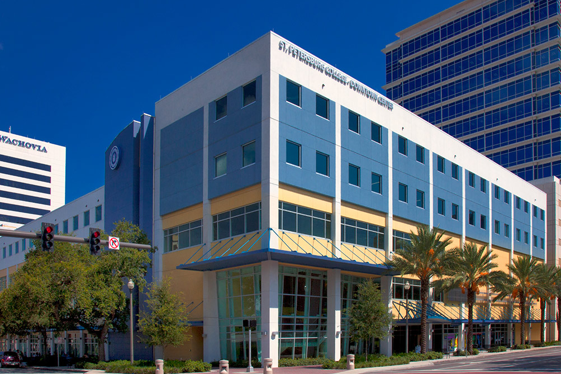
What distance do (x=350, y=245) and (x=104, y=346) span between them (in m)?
24.7

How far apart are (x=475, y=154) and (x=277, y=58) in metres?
33.4

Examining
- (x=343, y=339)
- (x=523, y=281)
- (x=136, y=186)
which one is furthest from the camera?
(x=523, y=281)

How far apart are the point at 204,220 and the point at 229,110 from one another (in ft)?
26.9

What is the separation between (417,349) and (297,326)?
11921mm

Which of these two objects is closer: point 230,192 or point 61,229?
point 230,192

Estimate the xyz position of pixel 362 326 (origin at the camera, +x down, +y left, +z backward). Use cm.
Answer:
(927, -543, -3726)

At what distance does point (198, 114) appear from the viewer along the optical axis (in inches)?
1699

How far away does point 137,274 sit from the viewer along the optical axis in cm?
4324

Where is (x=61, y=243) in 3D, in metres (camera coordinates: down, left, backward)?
(4.42, 17.20, -43.33)

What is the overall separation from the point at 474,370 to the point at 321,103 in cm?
2072

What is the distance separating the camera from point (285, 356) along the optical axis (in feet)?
121

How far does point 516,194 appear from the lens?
235 ft

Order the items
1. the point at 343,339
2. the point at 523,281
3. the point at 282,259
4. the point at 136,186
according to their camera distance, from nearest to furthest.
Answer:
the point at 282,259, the point at 343,339, the point at 136,186, the point at 523,281

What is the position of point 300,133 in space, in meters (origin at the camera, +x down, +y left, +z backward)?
(-3.66, -1.40, -38.90)

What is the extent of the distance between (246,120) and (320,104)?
20.0ft

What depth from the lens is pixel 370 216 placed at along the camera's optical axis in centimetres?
4509

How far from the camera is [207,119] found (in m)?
42.1

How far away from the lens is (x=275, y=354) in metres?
35.2

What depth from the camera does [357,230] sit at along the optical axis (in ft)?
143

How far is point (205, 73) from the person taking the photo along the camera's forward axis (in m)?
43.3

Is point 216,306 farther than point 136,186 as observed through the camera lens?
No

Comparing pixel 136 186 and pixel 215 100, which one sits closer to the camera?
pixel 215 100
